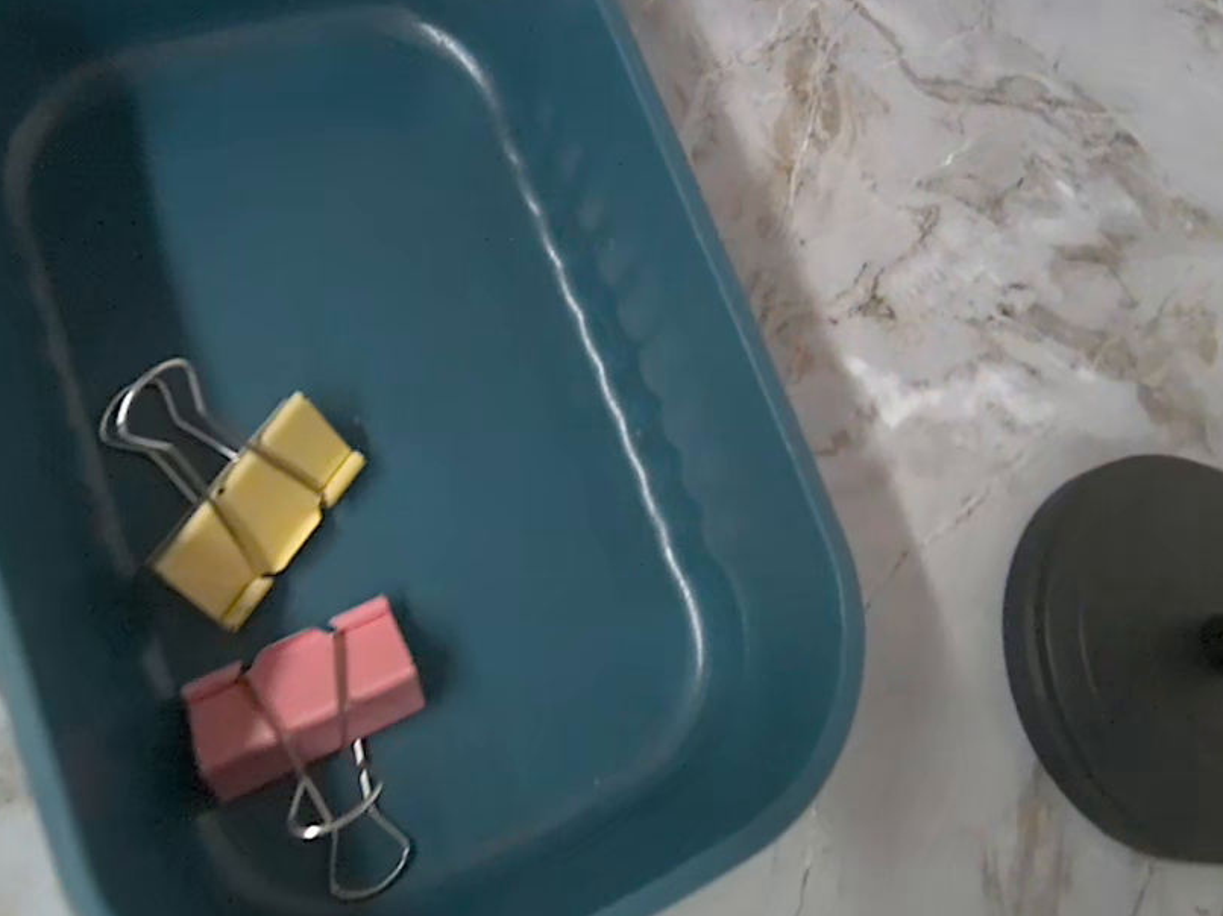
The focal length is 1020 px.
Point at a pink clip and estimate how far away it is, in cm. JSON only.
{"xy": [337, 686], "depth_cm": 23.8}
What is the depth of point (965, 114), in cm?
34.7
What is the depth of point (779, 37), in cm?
33.7
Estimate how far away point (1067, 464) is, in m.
0.322
